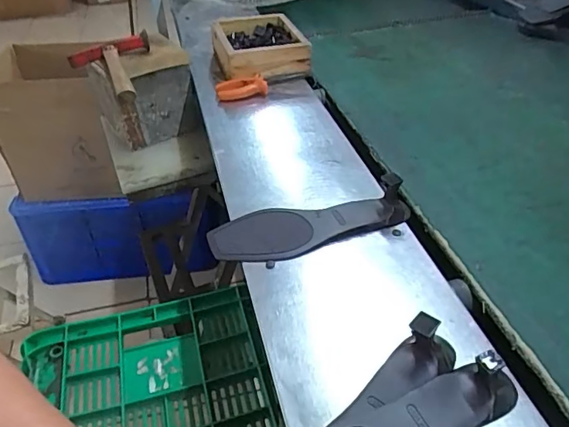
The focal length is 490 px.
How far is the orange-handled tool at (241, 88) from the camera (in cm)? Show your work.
Edges: (216, 93), (267, 83)
Real size across the view ≈ 9.0 cm
Size in the image = √((267 - 216)² + (93 - 83)²) = 52 px
Depth = focal length · real size / size in the image = 490 · 9.0 / 52 = 84.8 cm
